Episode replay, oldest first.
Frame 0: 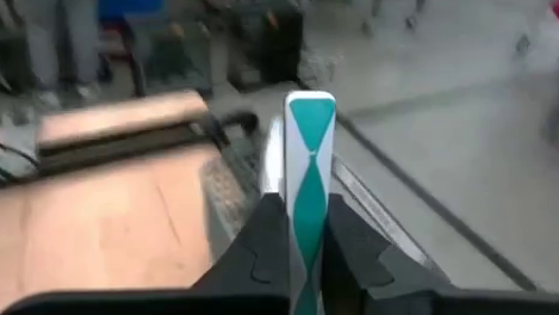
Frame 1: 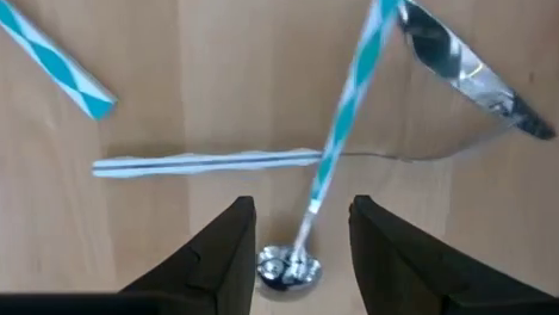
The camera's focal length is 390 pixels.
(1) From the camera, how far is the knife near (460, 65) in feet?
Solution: 0.6ft.
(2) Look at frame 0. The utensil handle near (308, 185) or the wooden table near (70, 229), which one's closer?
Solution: The utensil handle.
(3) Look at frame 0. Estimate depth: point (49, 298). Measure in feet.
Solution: 0.1ft.
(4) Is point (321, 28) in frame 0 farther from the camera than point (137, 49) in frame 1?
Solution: Yes.
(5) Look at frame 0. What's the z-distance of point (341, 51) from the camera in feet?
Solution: 10.9ft.
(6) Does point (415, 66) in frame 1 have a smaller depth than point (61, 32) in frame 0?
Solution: Yes.
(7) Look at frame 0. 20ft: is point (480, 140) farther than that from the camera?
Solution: No.
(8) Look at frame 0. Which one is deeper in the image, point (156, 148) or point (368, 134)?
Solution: Point (368, 134).
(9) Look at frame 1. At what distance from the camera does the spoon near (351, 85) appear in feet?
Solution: 0.6ft.
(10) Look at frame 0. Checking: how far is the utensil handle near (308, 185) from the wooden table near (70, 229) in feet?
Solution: 1.7ft.
